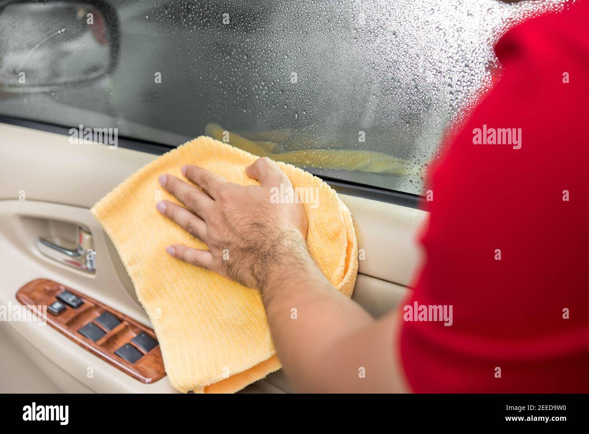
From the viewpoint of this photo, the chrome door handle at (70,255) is 1.021 meters away.
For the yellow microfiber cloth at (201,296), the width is 0.248 meters.
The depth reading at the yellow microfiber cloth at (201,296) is 0.842 meters.
